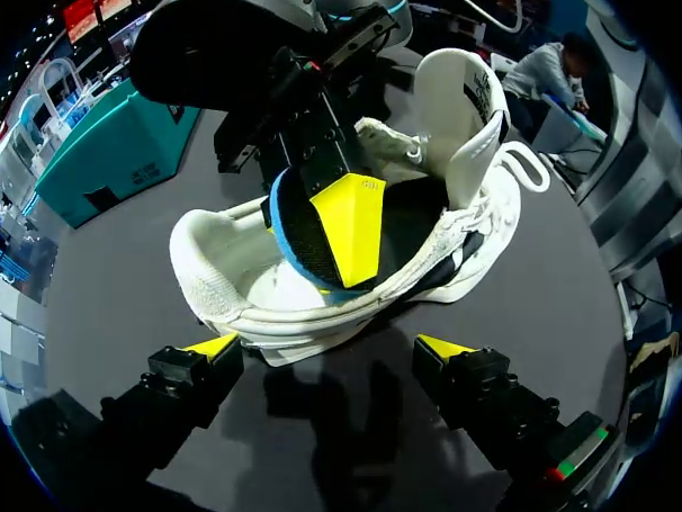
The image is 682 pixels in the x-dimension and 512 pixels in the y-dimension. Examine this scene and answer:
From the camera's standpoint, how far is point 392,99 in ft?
1.116

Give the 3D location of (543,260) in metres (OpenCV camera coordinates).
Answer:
(0.233, 0.006, 0.201)

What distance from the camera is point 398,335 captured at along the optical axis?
0.177 metres

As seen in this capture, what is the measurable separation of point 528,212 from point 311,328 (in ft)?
0.974

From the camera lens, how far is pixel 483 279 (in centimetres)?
19.5

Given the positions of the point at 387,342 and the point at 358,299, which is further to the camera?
the point at 387,342

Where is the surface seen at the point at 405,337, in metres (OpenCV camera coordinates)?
(0.051, 0.064, 0.176)

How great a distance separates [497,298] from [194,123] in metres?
0.521

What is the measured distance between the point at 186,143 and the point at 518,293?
0.498 meters

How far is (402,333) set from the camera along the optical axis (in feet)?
0.582

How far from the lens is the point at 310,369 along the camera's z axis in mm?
166

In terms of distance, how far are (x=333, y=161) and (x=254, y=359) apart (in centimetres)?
16.1

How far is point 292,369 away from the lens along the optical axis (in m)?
0.166

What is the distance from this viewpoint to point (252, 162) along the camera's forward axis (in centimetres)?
26.7

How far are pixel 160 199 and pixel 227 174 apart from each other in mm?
108

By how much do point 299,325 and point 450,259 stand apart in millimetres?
88

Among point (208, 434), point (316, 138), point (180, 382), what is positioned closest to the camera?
point (180, 382)

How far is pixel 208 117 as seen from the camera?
1.112ft

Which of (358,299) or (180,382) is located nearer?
(180,382)

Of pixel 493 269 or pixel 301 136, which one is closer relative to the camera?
pixel 301 136

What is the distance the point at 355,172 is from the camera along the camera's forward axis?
7.6cm

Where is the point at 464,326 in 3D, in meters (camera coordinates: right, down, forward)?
(0.104, 0.060, 0.177)

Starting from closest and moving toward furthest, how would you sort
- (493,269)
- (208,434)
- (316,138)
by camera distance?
(316,138), (208,434), (493,269)
